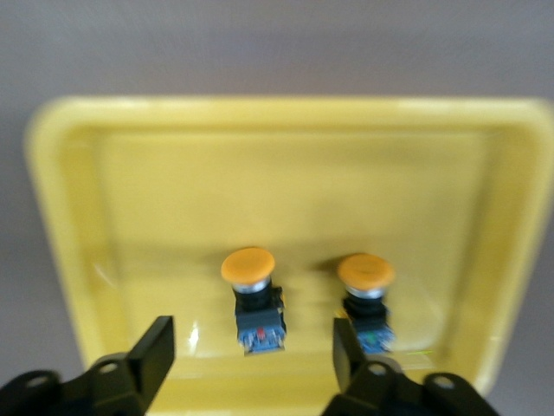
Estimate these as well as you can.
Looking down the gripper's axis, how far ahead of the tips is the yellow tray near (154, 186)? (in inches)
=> ~3.1 inches.
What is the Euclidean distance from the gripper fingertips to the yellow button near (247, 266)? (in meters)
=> ~0.078 meters.
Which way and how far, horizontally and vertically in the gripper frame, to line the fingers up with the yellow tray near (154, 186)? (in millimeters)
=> Left: 76 millimeters and up: 67 millimeters.
